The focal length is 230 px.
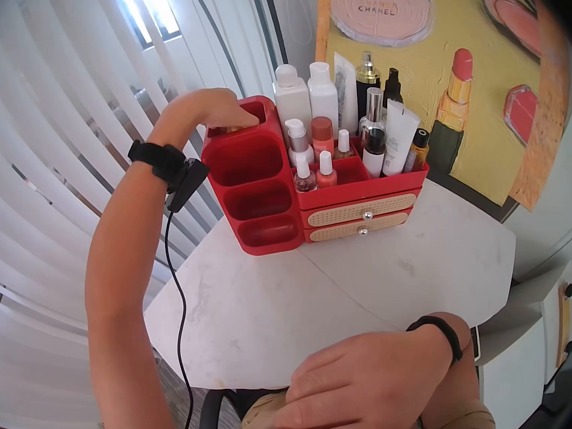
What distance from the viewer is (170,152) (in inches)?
8.07

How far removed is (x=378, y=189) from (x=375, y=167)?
0.034 meters

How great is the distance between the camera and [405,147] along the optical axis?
0.282m

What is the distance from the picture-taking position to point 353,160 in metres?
0.344

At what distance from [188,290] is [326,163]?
0.377 metres

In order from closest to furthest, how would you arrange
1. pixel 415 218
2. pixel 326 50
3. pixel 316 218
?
pixel 316 218 < pixel 415 218 < pixel 326 50

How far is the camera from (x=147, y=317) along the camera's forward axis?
0.419 m

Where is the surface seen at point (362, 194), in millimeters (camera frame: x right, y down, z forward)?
(118, -31, 340)

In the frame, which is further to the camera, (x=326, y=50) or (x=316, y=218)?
(x=326, y=50)

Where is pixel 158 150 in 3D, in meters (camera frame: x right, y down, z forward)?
(-0.126, -0.066, 0.198)

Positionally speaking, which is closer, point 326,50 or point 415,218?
point 415,218

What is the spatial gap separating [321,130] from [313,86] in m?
0.068

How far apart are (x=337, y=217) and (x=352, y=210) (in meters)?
0.028

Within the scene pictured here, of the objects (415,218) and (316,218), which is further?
(415,218)

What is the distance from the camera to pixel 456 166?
0.608 m

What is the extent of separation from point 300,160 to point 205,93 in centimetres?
15.2

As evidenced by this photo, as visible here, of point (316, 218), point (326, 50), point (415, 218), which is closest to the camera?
point (316, 218)

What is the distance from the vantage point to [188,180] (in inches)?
10.04

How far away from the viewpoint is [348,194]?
0.339 m

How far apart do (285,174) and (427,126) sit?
1.964ft

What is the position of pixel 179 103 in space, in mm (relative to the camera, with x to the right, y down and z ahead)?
(-106, -115, 198)

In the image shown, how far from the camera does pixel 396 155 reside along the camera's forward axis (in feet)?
0.977

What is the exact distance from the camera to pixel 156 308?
1.411 feet
